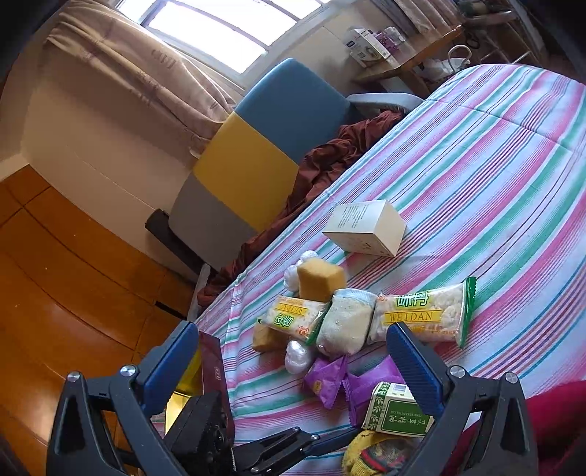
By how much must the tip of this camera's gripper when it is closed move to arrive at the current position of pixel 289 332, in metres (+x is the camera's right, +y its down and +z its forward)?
(-0.003, 0.055, 0.129)

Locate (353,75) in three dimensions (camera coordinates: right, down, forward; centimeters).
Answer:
(34.6, -100.9, 92.3)

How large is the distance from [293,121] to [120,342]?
4.854 feet

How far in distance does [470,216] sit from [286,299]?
0.257m

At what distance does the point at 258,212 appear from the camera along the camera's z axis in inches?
41.79

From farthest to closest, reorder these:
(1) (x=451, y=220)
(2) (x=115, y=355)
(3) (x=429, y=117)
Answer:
(2) (x=115, y=355) > (3) (x=429, y=117) > (1) (x=451, y=220)

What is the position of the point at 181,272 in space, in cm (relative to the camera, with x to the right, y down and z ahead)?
(-87.6, 12.8, 164.8)

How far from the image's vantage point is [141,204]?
1.275 metres

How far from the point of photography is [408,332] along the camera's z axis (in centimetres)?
9.2

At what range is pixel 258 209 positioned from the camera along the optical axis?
3.459 ft

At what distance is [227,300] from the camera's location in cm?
60.1

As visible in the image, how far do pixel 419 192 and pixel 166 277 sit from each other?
171.9 cm

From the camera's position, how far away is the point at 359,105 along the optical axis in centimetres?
71.4

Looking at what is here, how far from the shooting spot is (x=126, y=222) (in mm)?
1336

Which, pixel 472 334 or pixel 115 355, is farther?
pixel 115 355

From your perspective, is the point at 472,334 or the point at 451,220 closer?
the point at 472,334

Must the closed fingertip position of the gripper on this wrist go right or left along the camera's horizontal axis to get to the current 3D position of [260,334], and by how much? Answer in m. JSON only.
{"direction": "left", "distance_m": 0.048}

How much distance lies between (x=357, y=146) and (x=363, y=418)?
653 millimetres

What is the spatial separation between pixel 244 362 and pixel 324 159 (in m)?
0.564

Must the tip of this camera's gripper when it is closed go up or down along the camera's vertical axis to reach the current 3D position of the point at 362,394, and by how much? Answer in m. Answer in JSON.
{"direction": "down", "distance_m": 0.079}

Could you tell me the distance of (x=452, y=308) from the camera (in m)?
0.147

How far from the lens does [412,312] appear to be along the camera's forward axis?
0.569ft

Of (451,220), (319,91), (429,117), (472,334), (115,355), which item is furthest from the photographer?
(115,355)

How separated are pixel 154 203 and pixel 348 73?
145.7 cm

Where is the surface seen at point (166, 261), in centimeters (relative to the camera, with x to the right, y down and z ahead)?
(-98.2, 4.6, 157.6)

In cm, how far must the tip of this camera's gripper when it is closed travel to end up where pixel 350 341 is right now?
10.4
